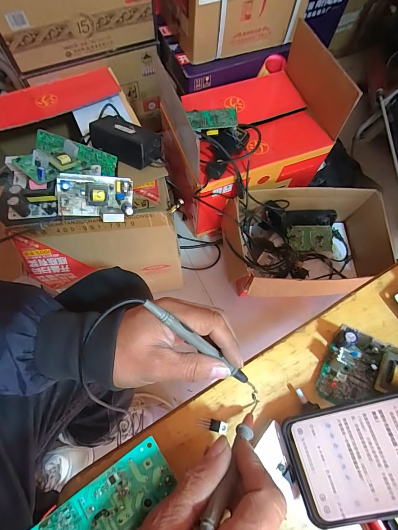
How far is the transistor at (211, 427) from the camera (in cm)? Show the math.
Edges: (198, 422), (227, 429)
True span ≈ 2.8 cm
Apparent span = √((227 - 198)² + (429 - 422)²) = 30 px
Focal length ≈ 290 px
Depth = focal length × true span / apparent span = 290 × 2.8 / 30 = 27.1 cm
